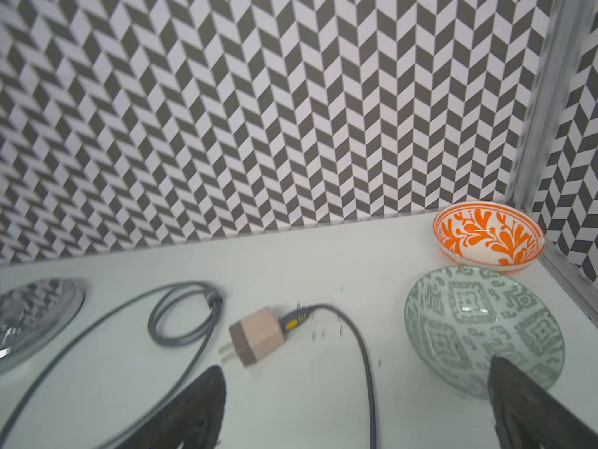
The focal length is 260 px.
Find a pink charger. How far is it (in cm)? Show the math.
Pixel: (259, 336)
Endpoints: (240, 320), (261, 358)
Size in the image = √((261 − 240)² + (358 − 320)²) = 43 px
Physical size ≈ 4.3 cm
Distance = focal length × physical size ÷ size in the image = 260 × 4.3 ÷ 43 = 26.0 cm
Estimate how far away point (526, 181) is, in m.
0.383
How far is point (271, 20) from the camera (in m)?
0.310
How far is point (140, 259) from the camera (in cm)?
41.6
